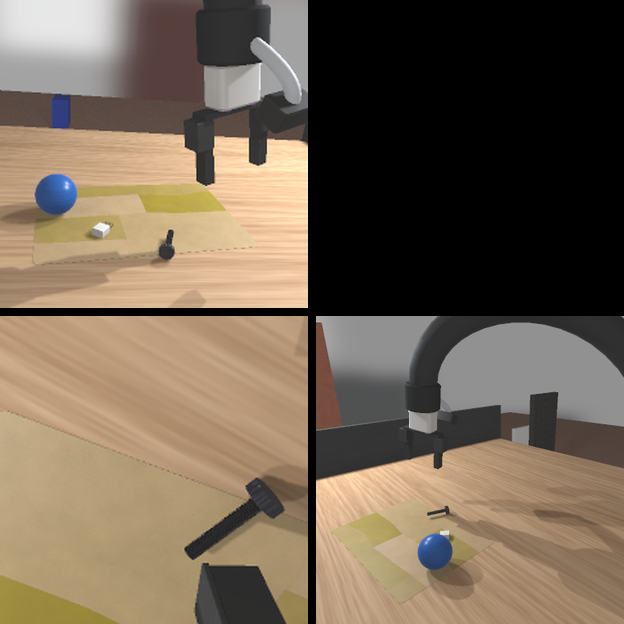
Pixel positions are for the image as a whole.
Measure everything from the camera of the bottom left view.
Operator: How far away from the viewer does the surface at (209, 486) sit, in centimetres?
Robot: It's roughly 20.6 cm from the lens.
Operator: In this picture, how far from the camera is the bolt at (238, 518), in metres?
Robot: 0.197 m from the camera.
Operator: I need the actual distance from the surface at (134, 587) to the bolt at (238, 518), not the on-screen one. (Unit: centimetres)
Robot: I get 7.5 cm.
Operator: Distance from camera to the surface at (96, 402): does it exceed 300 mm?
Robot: No.
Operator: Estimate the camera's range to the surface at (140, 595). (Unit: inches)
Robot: Roughly 9.2 in from the viewpoint.
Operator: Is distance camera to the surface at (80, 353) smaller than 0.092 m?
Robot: No.
